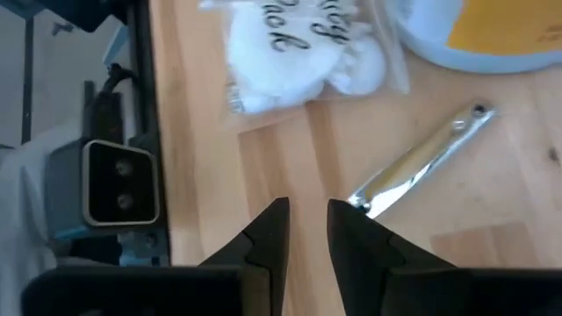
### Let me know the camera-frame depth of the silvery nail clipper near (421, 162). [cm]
The depth is 13.4 centimetres.

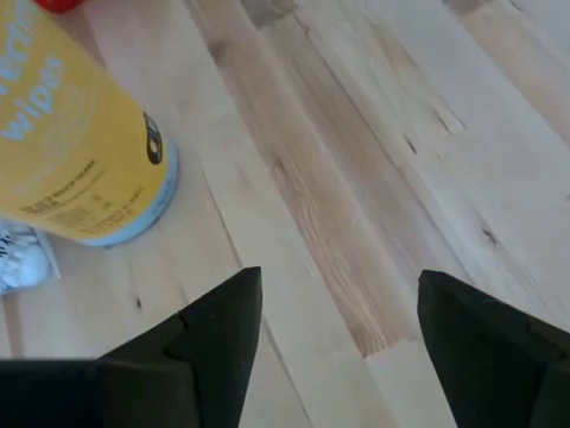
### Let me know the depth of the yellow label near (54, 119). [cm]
The depth is 18.5 centimetres.

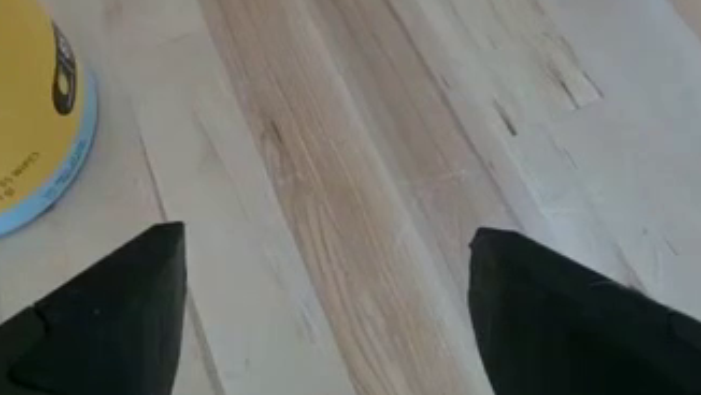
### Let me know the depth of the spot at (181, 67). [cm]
The depth is 29.8 centimetres.

